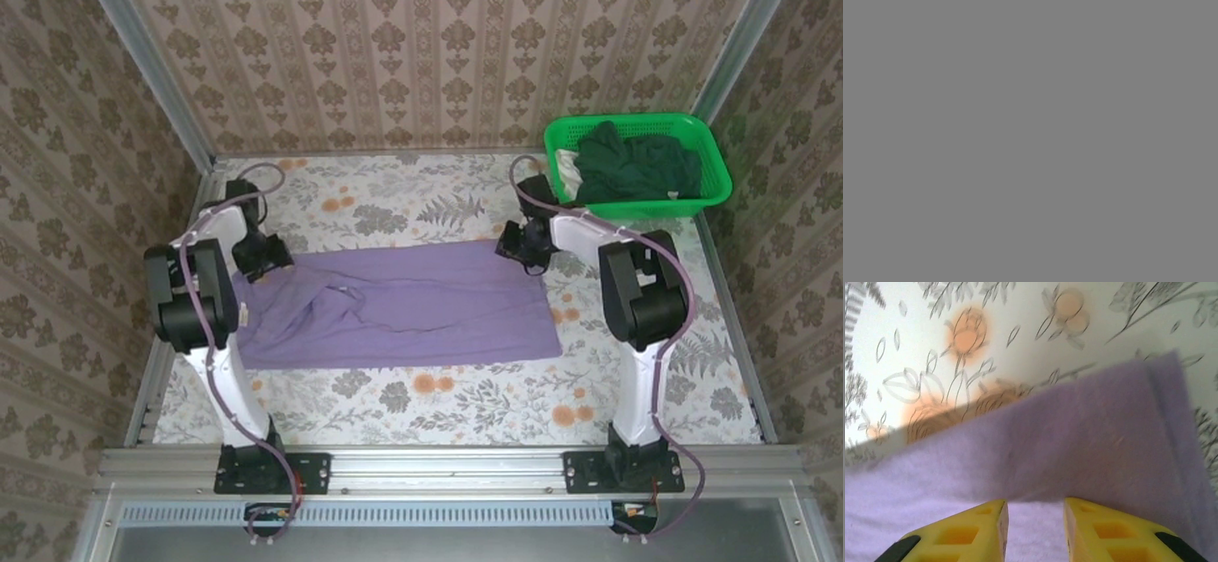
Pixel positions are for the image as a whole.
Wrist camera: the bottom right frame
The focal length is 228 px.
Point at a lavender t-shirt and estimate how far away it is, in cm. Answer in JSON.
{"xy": [1078, 451], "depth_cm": 8.8}
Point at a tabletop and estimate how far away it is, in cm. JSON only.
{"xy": [933, 369], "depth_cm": 11.0}
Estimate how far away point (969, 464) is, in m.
0.11
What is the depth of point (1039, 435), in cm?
9.3
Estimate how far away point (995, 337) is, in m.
0.10
